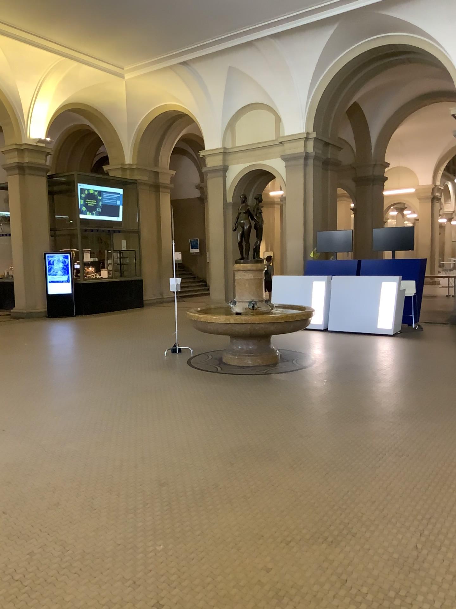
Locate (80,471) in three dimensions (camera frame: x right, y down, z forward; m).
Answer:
(-1.10, 1.30, 3.79)

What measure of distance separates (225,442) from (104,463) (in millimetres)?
1022

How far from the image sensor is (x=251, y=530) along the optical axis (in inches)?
115

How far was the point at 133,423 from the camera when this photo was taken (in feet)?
15.8

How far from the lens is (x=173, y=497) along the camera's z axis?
336 cm

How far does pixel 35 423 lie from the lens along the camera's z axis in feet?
15.7

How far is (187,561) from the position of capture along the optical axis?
2.65 metres

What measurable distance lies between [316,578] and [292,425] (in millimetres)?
2204

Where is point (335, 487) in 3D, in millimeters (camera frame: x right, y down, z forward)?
(736, 1294, 3447)

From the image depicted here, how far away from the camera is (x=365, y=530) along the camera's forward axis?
2.91 meters

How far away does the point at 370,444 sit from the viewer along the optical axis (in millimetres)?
4191

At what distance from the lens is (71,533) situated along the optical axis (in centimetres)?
294

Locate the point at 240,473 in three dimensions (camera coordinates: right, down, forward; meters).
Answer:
(0.09, 1.29, 3.71)

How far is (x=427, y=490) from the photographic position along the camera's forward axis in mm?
3379
